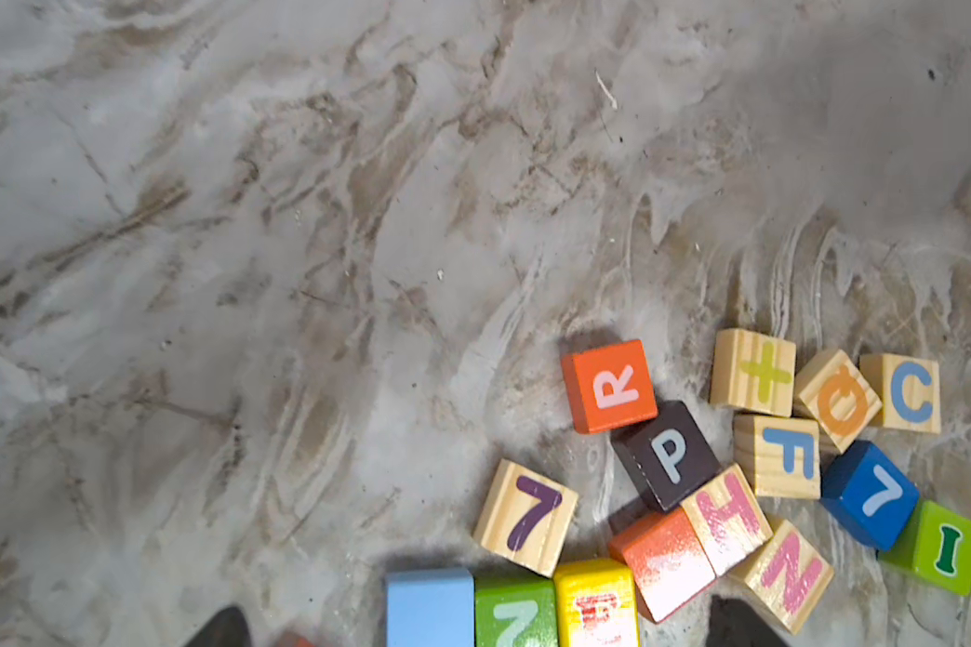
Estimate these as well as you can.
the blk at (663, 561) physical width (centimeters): 2.8
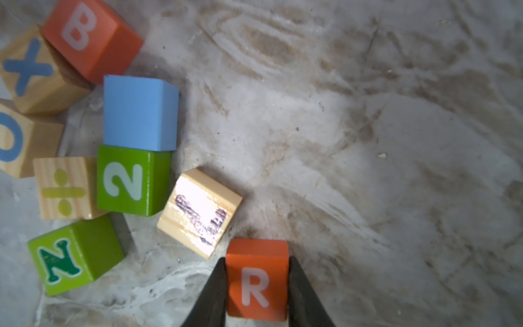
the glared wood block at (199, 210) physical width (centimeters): 3.0
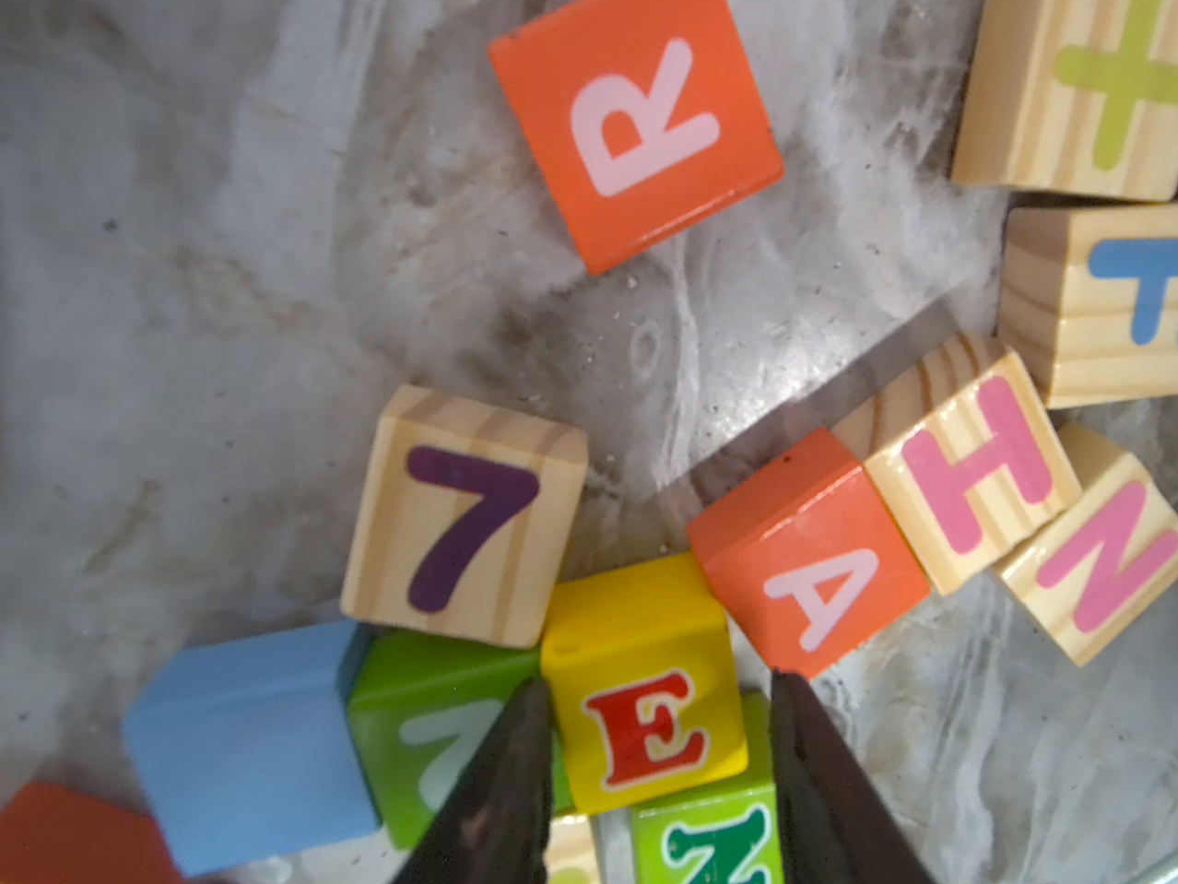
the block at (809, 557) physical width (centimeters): 2.9
